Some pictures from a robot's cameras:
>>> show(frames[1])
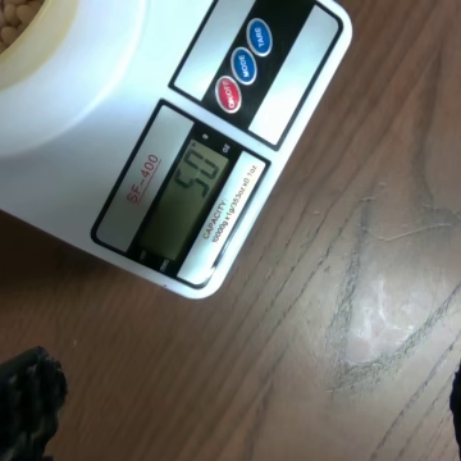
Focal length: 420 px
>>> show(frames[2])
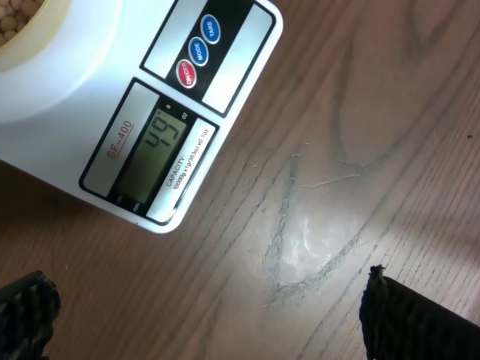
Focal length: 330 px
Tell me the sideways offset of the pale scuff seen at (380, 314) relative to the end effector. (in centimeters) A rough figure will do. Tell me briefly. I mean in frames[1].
Should be 6 centimeters right.
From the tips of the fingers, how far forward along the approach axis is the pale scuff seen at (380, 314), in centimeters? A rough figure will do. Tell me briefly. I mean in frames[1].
About 11 centimeters along the axis.
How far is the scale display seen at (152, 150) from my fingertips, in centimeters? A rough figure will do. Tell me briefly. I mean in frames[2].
11 centimeters, roughly.
